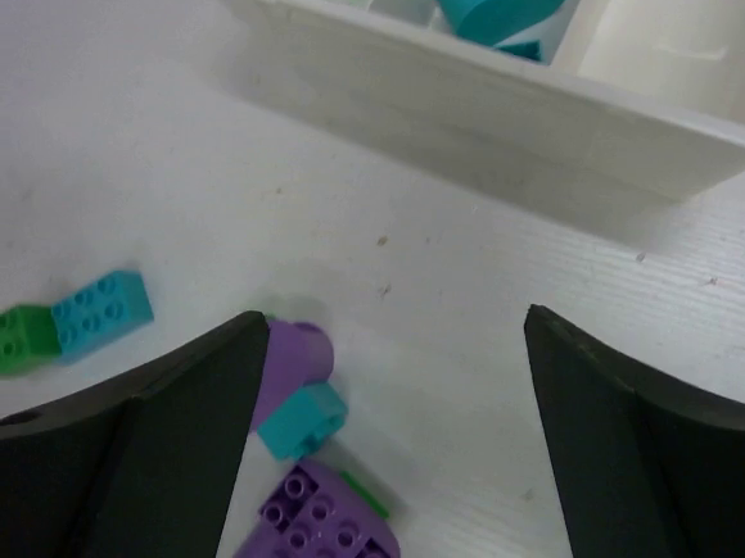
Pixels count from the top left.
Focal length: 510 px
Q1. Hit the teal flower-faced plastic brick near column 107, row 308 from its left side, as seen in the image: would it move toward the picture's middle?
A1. Yes.

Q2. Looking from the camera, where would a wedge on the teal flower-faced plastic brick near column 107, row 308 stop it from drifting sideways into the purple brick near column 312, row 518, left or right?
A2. Right.

